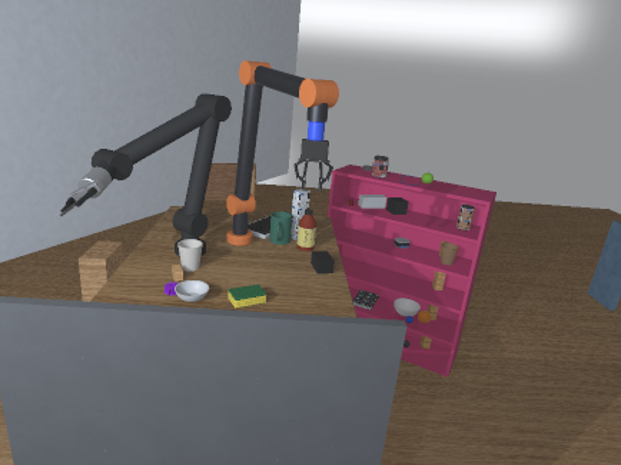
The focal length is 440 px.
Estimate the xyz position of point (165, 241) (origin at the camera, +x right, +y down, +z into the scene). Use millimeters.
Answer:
(-515, 30, 1528)

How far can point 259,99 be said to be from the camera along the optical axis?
1359mm

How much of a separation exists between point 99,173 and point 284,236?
663mm

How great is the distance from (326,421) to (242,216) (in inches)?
33.38

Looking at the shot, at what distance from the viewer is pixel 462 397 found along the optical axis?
7.409 feet

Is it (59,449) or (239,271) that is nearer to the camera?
(59,449)

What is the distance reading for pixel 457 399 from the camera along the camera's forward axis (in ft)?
7.329

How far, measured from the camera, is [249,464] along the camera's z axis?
0.871m

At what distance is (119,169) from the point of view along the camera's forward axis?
121.8cm

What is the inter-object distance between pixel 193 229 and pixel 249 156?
30.1 cm

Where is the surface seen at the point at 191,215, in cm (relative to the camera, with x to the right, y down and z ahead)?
(-38.3, -5.5, 138.3)

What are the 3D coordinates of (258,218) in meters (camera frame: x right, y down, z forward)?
(-0.223, -0.061, 1.842)

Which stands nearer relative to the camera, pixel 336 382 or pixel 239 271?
pixel 336 382

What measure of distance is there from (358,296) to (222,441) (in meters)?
1.877

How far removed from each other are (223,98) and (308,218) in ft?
1.600

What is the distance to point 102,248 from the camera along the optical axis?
7.602 feet

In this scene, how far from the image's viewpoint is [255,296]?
46.18 inches

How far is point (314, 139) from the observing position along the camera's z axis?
1.147 metres

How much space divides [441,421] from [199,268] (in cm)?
143.5

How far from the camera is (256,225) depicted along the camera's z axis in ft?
5.613
